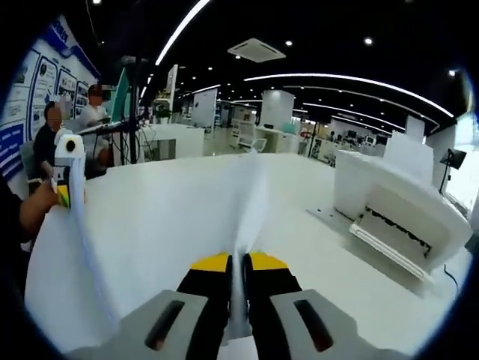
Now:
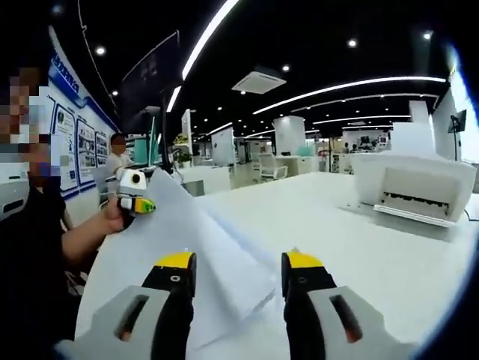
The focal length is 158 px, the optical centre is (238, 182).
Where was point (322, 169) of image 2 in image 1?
[301, 151]
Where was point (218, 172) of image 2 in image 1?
[193, 133]
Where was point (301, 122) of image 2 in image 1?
[292, 99]
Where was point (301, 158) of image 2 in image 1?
[283, 134]
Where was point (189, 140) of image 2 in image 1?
[171, 96]
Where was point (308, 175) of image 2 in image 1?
[286, 157]
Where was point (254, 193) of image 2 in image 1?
[215, 166]
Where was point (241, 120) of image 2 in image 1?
[230, 84]
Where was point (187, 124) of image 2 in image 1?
[172, 79]
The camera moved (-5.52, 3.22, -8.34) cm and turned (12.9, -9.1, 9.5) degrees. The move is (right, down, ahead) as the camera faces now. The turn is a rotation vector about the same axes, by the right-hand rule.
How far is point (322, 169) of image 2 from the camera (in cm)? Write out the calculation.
Match in image 1: (301, 151)
Lens distortion: too large to triangulate
Depth ≈ 360.9 cm
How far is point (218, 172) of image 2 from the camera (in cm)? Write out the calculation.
Match in image 1: (193, 133)
Lens distortion: small
Corrected for the turn = (193, 133) rotated by (-12.9, 9.1, -9.5) degrees = (216, 176)
Disparity in y = 176 - 172 = 4 px, too small to triangulate
Depth ≈ 211.2 cm
